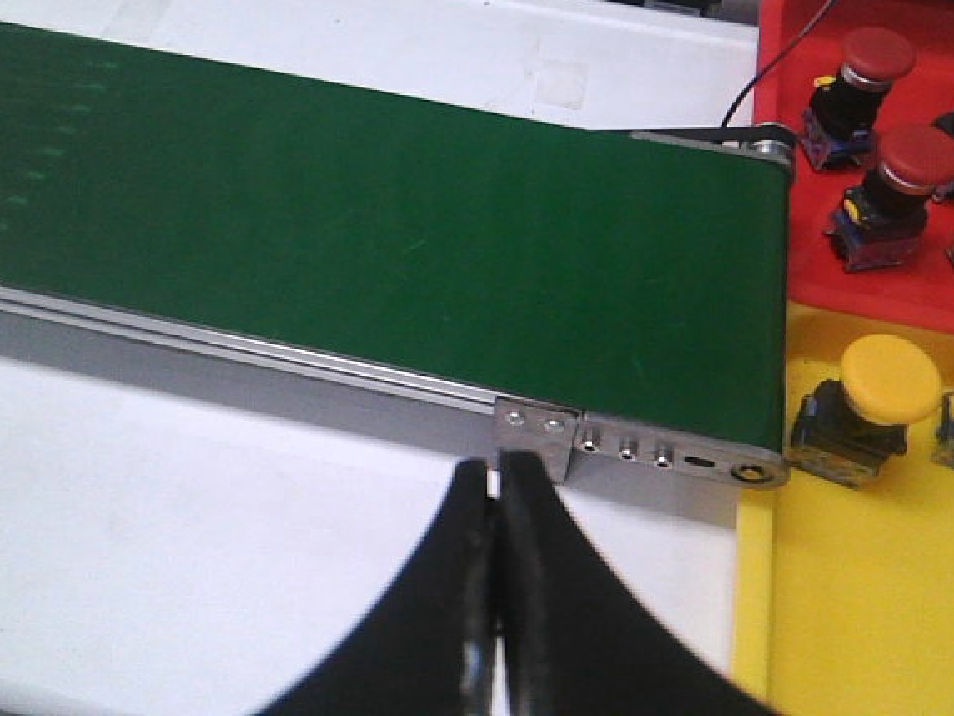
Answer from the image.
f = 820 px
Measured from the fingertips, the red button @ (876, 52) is 39.3 cm away.
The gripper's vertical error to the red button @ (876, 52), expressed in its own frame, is 3.9 cm up.
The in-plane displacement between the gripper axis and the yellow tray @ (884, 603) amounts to 15.9 cm right and 16.9 cm down.
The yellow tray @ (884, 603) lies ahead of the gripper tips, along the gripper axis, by 18.1 cm.
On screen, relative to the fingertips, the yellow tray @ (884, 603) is lower.
